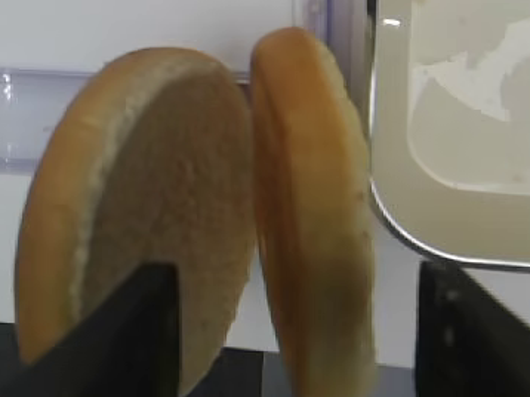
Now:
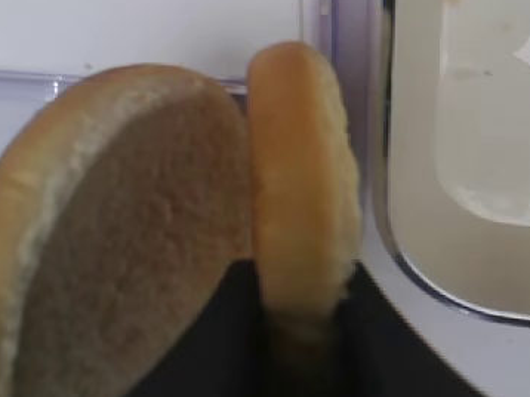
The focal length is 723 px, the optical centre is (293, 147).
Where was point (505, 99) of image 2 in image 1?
[464, 83]
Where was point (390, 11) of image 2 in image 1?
[372, 10]
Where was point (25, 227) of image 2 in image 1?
[93, 159]
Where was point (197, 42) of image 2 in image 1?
[204, 40]
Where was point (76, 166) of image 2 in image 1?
[130, 114]
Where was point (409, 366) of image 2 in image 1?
on the gripper
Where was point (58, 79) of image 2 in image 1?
[78, 75]
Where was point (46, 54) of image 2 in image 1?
[69, 53]
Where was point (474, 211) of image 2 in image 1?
[440, 182]
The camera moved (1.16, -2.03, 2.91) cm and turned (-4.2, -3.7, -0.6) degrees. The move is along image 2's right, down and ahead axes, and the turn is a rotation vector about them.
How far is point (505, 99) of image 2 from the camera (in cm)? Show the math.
Match in image 1: (464, 83)
Lens distortion: small
Without the rotation = (464, 83) rotated by (4.2, 3.7, 0.6) degrees = (517, 30)
Parallax in y = 30 - 99 = -69 px
Pixels from centre = 30 - 147 = -117 px
Depth = (focal length · move down - pixels from centre · move ahead) / parallax = (723 · (-2.03) - (-117) · 2.91) / (-69) = (-1467.69 - (-340.47)) / (-69) = -1127.22 / (-69) = 16.3 cm
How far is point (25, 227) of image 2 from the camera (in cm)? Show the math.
Match in image 1: (93, 159)
Lens distortion: small
Without the rotation = (93, 159) rotated by (4.2, 3.7, 0.6) degrees = (142, 104)
Parallax in y = 104 - 227 = -123 px
Pixels from centre = 104 - 147 = -43 px
Depth = (focal length · move down - pixels from centre · move ahead) / parallax = (723 · (-2.03) - (-43) · 2.91) / (-123) = (-1467.69 - (-125.13)) / (-123) = -1342.56 / (-123) = 10.9 cm
